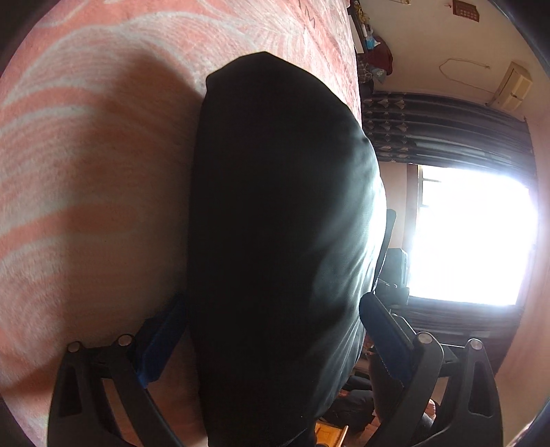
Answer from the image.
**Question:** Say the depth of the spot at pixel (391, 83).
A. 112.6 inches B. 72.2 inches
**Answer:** B. 72.2 inches

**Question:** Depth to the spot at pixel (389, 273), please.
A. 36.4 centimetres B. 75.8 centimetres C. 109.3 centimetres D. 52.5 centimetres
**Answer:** A. 36.4 centimetres

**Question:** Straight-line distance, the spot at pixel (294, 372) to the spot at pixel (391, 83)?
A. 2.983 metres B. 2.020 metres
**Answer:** A. 2.983 metres

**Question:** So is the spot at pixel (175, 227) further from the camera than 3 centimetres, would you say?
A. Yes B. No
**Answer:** A. Yes

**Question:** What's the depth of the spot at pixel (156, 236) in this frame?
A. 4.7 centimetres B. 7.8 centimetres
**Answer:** B. 7.8 centimetres

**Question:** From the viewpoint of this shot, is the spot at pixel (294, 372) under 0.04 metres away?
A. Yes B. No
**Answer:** B. No

